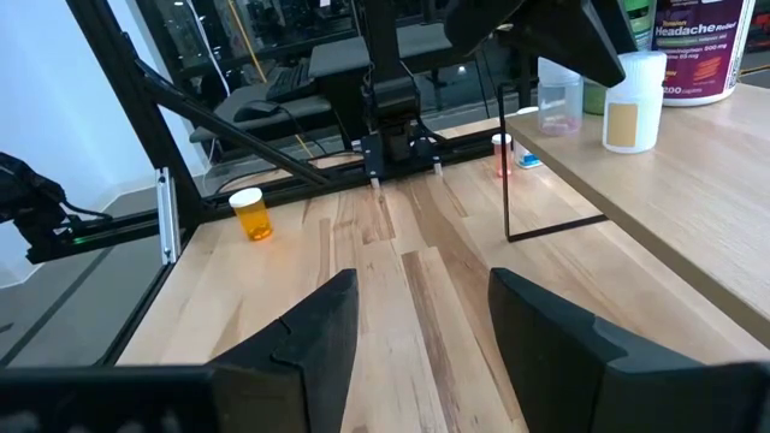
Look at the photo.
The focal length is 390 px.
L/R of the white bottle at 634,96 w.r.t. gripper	Right.
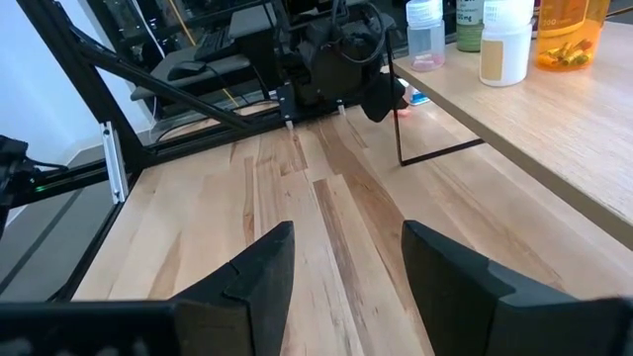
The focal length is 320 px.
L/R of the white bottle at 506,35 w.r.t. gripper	Right.
